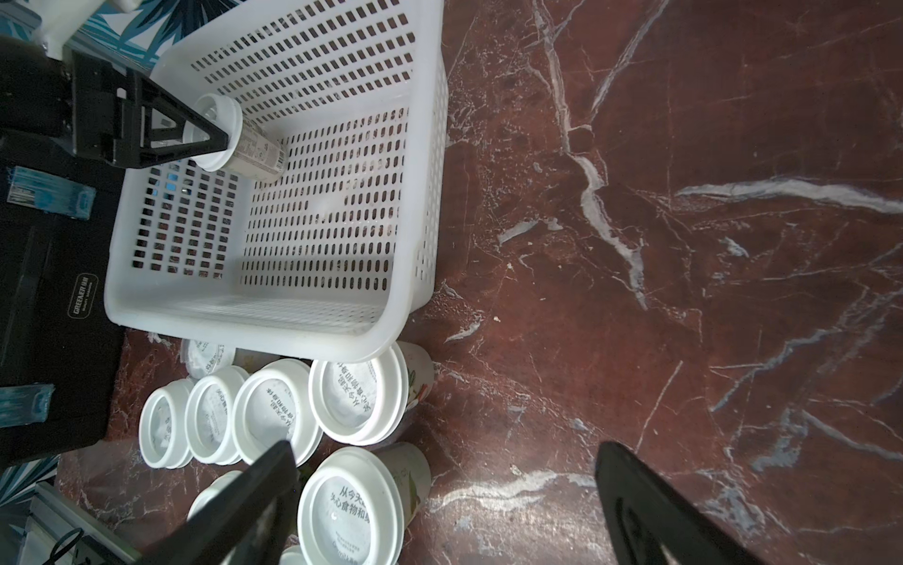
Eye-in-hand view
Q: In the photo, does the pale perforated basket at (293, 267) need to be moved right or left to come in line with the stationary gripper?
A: right
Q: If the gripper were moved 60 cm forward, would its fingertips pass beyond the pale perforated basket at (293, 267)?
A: yes
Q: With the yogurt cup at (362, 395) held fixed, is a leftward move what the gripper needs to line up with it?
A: yes
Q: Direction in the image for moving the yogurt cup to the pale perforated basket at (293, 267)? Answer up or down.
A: up
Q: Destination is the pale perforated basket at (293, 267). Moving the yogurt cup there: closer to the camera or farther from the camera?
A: farther
